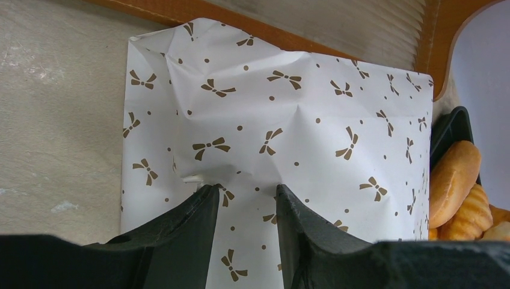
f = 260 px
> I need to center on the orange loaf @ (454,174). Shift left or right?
right
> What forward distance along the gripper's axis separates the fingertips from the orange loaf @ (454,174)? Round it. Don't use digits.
fifteen centimetres
